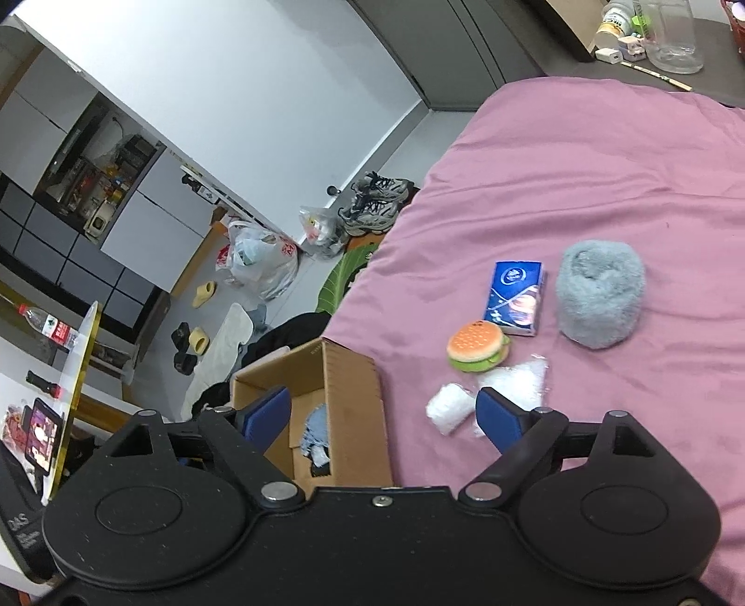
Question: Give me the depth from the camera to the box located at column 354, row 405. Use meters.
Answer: About 0.310 meters

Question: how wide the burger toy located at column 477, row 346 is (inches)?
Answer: About 2.1 inches

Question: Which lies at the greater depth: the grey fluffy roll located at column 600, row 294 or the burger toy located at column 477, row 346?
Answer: The burger toy

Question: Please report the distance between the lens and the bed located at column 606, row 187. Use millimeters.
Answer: About 302 millimeters

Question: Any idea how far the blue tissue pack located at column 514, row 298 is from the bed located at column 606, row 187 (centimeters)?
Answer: About 16.9 centimeters

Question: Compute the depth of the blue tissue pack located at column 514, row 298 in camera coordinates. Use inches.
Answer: About 12.0 inches

